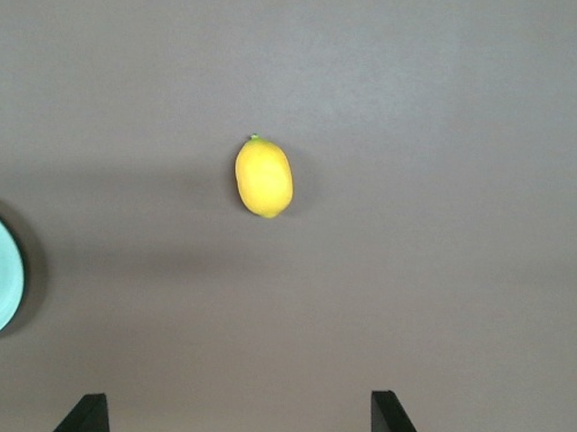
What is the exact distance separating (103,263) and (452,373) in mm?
480

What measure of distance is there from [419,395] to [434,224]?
9.48 inches

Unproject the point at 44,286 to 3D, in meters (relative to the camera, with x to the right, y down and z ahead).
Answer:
(-0.304, 0.088, 0.538)

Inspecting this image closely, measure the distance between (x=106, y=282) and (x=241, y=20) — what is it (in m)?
0.348

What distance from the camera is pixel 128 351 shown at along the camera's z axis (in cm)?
56.4

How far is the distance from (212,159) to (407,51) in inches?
9.87

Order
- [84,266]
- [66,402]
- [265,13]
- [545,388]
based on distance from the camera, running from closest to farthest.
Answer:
1. [265,13]
2. [84,266]
3. [66,402]
4. [545,388]

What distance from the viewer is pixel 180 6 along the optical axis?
484mm

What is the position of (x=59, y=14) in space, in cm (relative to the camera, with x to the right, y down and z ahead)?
(-24.7, -21.7, 47.6)

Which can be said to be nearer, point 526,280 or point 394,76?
point 394,76

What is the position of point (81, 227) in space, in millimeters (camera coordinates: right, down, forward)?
(-250, 14, 526)

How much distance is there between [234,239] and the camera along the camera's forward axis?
542 millimetres

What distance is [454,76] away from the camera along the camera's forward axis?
1.702 feet

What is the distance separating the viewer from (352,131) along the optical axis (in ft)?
1.720

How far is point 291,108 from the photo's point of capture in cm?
51.4

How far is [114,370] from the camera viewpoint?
568mm

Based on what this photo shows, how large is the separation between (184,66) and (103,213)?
196 mm

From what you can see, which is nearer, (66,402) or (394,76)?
(394,76)

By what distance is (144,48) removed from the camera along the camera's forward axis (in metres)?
0.490

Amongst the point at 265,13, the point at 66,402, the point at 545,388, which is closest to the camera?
the point at 265,13

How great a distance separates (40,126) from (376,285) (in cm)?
44.2

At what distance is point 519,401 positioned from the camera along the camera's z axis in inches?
24.27

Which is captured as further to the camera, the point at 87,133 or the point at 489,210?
the point at 489,210
